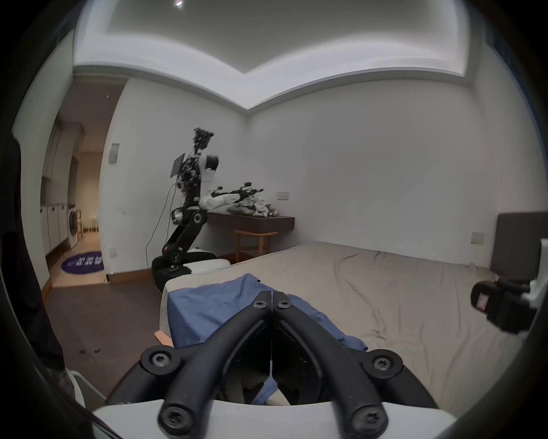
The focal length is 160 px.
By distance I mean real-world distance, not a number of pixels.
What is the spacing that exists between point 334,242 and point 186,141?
2086 mm

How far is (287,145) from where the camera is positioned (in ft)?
6.311

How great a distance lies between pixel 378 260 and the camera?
1.044m

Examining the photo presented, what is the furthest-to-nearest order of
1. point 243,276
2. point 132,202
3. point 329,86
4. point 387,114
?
point 329,86, point 132,202, point 387,114, point 243,276

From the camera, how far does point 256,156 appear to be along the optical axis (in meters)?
2.251

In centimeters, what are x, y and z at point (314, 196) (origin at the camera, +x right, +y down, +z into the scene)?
(44.0, -25.2, 173.2)

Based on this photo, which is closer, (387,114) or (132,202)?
(387,114)

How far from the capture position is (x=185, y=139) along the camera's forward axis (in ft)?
5.520

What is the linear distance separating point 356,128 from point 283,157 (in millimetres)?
952

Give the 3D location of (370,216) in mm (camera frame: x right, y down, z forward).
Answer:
(906, -32, 1366)

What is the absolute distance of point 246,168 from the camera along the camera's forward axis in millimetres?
2384

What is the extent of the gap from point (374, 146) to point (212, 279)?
171.7cm

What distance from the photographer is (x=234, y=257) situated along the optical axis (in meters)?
2.238

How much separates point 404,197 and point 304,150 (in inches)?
47.08

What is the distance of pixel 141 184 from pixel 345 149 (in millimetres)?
2200

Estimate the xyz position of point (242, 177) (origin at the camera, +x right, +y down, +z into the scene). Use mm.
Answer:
(-473, -641, 2387)

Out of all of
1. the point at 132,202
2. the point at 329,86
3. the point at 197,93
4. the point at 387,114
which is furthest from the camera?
the point at 197,93

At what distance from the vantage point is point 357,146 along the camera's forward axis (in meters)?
1.404

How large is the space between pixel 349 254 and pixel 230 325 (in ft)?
4.426

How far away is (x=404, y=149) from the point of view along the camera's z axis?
1107 mm

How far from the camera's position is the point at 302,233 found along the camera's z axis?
1833 mm

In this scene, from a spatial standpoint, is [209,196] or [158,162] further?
[158,162]
